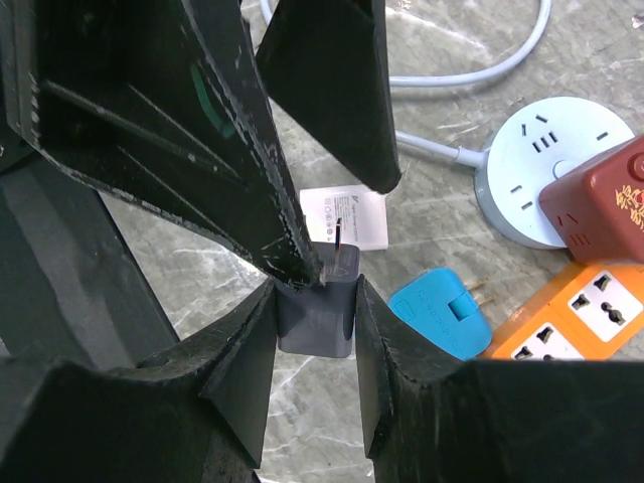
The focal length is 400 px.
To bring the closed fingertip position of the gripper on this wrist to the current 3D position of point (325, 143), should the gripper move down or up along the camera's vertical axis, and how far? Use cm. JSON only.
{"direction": "up", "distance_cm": 5.8}

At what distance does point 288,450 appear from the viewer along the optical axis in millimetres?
79

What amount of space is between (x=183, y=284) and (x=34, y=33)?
0.796 feet

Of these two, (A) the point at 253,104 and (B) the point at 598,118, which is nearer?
(A) the point at 253,104

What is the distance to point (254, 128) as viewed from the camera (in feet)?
0.29

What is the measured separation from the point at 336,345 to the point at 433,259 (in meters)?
0.22

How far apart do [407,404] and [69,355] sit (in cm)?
34.6

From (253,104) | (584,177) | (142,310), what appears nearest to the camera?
(253,104)

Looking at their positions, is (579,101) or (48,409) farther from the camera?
(579,101)

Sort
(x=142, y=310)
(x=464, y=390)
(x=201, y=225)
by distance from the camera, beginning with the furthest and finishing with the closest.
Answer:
(x=142, y=310)
(x=201, y=225)
(x=464, y=390)

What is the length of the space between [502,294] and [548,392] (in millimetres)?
274

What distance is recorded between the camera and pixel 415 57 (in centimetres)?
29.8

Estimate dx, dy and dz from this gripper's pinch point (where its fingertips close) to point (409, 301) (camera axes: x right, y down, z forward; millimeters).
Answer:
(60, 24, 123)

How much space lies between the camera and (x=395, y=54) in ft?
0.98

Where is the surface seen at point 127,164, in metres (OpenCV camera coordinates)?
(-0.056, -0.021, 0.108)

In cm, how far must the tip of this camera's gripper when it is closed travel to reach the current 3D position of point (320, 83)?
7.8

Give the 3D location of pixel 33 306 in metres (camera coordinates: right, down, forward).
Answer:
(-0.230, 0.052, 0.304)

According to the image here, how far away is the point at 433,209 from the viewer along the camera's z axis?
291 millimetres

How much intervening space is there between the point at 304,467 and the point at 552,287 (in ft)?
0.66

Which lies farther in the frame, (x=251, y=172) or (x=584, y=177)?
(x=584, y=177)

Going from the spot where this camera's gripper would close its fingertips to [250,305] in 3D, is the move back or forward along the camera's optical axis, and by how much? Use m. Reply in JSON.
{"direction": "back", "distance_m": 0.033}

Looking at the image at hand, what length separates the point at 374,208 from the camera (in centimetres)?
26.8

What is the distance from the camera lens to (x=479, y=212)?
0.946ft

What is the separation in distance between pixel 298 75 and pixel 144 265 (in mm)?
216

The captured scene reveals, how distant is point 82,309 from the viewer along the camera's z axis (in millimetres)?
302

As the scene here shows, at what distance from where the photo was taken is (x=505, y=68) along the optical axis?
281 mm

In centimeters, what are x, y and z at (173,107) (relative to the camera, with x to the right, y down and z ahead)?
(-3.7, -3.1, 9.3)
